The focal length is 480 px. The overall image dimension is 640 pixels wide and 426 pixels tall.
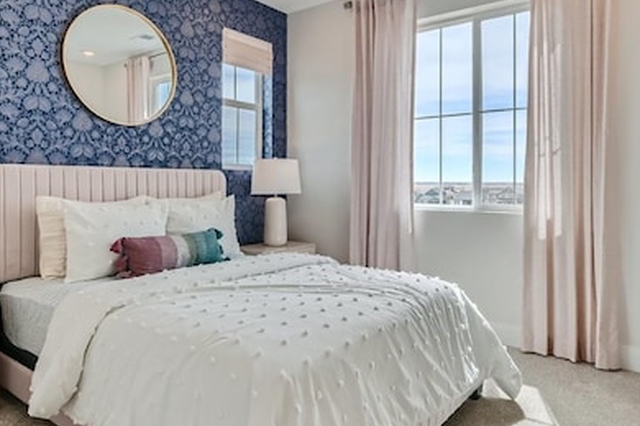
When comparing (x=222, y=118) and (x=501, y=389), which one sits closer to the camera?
(x=501, y=389)

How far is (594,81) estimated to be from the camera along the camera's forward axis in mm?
2804

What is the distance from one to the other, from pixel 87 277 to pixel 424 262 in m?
2.31

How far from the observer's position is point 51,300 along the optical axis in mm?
2187

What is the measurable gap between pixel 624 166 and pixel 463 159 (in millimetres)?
1033

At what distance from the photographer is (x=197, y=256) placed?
271cm

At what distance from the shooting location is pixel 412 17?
3539mm

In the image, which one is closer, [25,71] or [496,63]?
[25,71]

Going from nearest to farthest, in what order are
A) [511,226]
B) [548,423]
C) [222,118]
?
[548,423] < [511,226] < [222,118]

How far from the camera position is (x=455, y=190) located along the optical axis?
3568 mm

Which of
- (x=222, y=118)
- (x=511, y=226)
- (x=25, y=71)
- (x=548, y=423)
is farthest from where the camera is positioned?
(x=222, y=118)

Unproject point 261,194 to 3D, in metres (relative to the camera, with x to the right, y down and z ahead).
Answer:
(-0.48, -0.16, 3.94)

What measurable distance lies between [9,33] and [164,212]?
1.31m

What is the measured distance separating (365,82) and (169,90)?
59.2 inches

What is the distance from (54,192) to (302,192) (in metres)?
2.11

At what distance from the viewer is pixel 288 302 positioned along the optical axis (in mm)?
1899

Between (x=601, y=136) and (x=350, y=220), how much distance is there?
6.21ft

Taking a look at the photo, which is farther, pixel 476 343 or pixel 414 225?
pixel 414 225

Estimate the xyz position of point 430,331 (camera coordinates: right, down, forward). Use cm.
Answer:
(46, 49, 200)

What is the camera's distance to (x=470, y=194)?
3.50 metres

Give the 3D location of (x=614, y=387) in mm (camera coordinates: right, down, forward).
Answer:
(1595, 939, 2648)

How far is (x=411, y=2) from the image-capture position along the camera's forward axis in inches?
139

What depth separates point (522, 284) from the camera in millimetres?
3201
